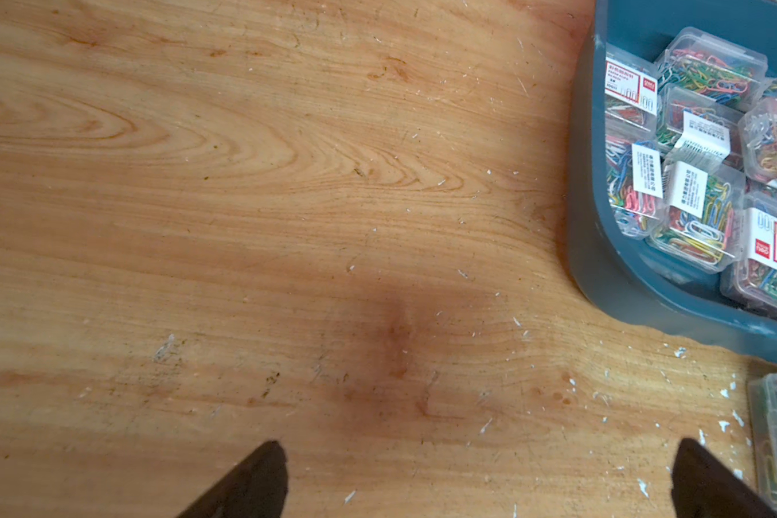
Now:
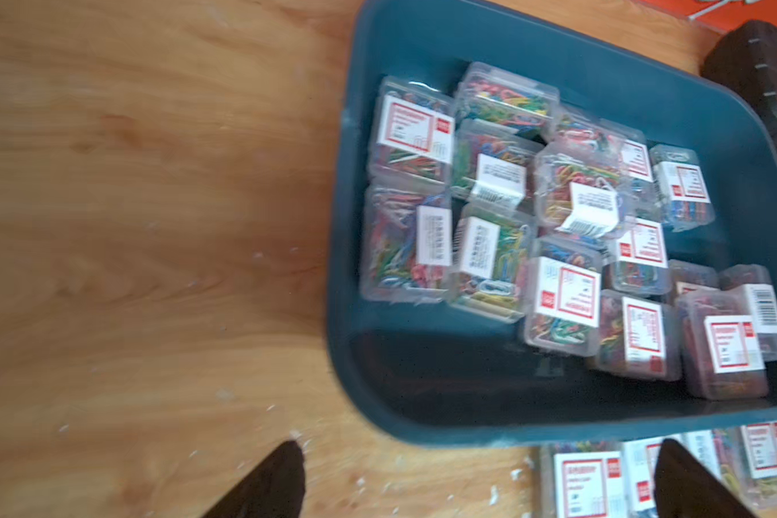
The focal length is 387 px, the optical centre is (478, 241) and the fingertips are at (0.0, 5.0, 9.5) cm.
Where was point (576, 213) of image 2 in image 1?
out of view
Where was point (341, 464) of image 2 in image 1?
[554, 361]
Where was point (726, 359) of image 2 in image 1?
out of view
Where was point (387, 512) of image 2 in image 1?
[597, 418]
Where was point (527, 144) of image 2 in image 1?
[726, 112]
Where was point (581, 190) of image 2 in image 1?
out of view
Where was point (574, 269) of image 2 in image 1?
out of view
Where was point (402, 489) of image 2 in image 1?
[610, 402]
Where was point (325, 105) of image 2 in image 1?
[539, 69]
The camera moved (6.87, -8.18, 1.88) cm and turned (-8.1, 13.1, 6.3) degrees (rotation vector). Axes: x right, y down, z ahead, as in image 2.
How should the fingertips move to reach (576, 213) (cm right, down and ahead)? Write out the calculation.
In image 1: out of view, so can't triangulate
Depth ≈ 24.3 cm
Right of the camera = (x - centre x) × depth / focal length = (576 - 478) × 24.3 / 387 = 6.2 cm
Down from the camera = (y - centre y) × depth / focal length = (213 - 241) × 24.3 / 387 = -1.8 cm
Offset = (right, down, depth) - fingertips = (6.2, -1.8, 24.3) - (0.0, 5.0, 9.5) = (6.2, -6.8, 14.8) cm
Between the fingers? no
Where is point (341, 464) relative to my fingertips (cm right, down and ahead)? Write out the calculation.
In image 1: (554, 361)
Lens distortion: small
Without the rotation = (554, 361) rotated by (8.1, -13.1, -6.3) degrees = (473, 297)
Disparity in y = 297 - 464 = -167 px
Pixels from centre = 297 - 241 = 56 px
Depth = (focal length × move down - pixels from centre × move ahead) / disparity = (387 × (-8.18) - 56 × 1.88) / (-167) = (-3165.66 - 105.28) / (-167) = -3270.94 / (-167) = 19.6 cm
Right of the camera ≈ -7.0 cm
Down from the camera ≈ 10.6 cm
Offset = (right, down, depth) - fingertips = (-7.0, 10.6, 19.6) - (0.0, 5.0, 9.5) = (-7.0, 5.6, 10.1) cm
Between the fingers? no
